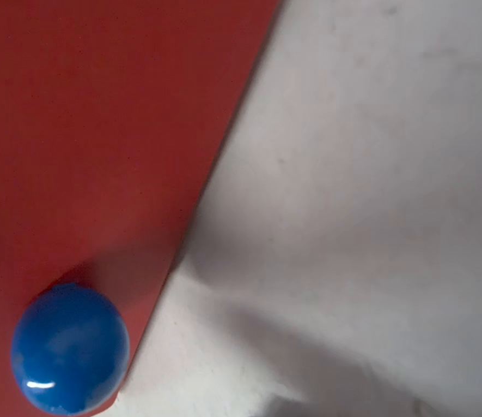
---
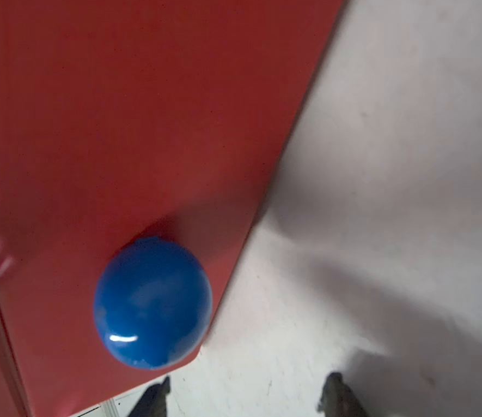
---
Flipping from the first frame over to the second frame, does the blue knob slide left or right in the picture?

right

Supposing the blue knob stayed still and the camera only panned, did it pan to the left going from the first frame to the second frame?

yes

